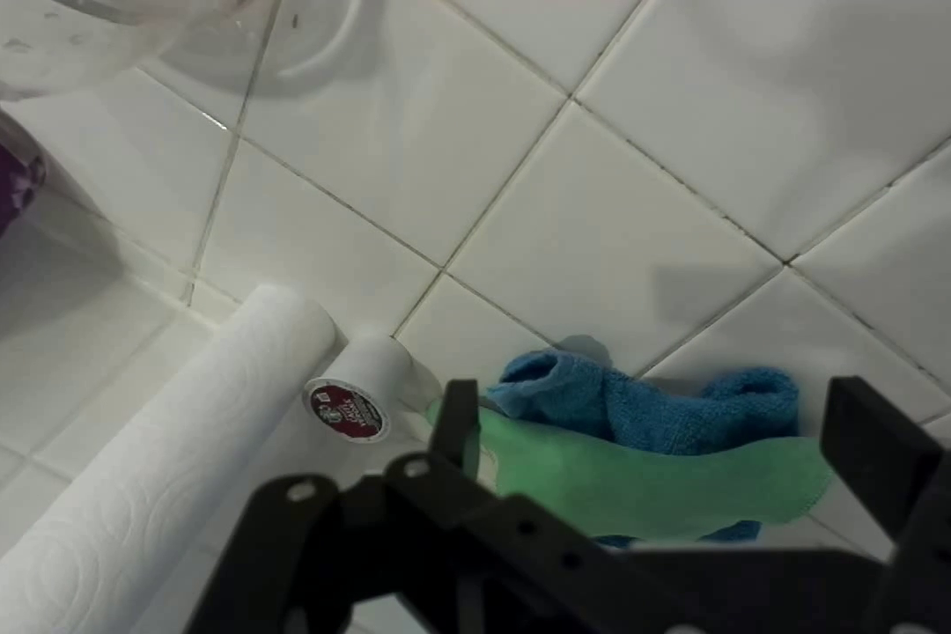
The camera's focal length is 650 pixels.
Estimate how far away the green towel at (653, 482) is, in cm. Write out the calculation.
Real size ≈ 15.7 cm
Edge pixels: (497, 468), (819, 498)
Apparent size = √((819 − 497)² + (498 − 468)²) = 323 px
Distance from the camera = focal length × real size / apparent size = 650 × 15.7 / 323 = 31.6 cm
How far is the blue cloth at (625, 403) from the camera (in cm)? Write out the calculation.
Real size ≈ 14.9 cm
Edge pixels: (487, 391), (797, 418)
Apparent size = √((797 − 487)² + (418 − 391)²) = 311 px
Distance from the camera = focal length × real size / apparent size = 650 × 14.9 / 311 = 31.1 cm
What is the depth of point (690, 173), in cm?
24.9
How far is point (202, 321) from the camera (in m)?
0.388
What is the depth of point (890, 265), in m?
0.253
